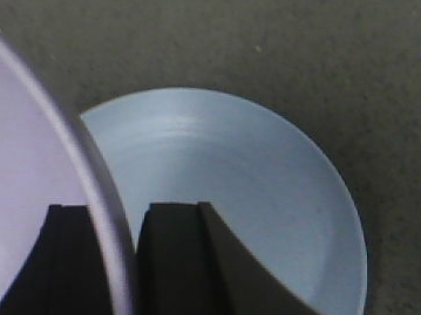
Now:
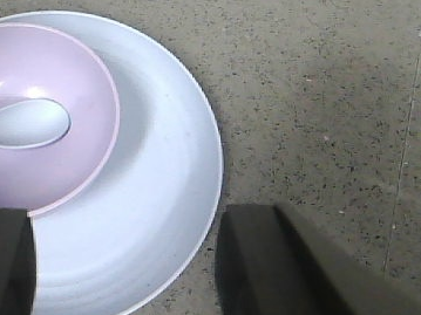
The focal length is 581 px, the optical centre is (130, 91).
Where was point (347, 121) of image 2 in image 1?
out of view
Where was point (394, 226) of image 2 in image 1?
out of view
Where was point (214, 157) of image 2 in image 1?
[353, 241]
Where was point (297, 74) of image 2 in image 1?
out of view
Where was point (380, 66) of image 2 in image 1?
out of view
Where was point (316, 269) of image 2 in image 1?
on the gripper
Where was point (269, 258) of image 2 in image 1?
on the gripper
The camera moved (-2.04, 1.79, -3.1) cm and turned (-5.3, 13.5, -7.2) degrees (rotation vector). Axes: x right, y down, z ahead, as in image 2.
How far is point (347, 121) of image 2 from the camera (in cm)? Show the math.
In image 1: out of view, so can't triangulate
Estimated depth: about 42.9 cm
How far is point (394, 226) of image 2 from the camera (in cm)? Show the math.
In image 1: out of view, so can't triangulate
Estimated depth: about 39.1 cm
